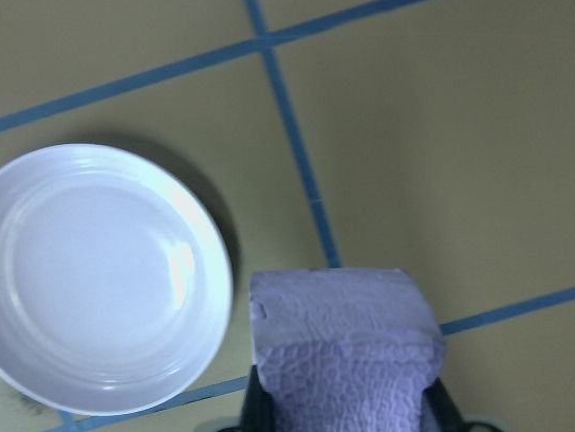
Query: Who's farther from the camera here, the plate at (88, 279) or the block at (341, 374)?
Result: That's the plate.
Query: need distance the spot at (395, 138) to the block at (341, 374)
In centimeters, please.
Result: The distance is about 24.2 centimetres.
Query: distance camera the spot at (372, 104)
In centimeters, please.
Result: Somewhere near 34.4 centimetres.
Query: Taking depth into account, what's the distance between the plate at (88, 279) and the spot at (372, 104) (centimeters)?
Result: My estimate is 24.5 centimetres.
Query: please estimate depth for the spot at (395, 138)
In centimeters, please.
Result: The depth is 34.7 centimetres.
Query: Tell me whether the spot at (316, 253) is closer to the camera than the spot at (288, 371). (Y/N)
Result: N.
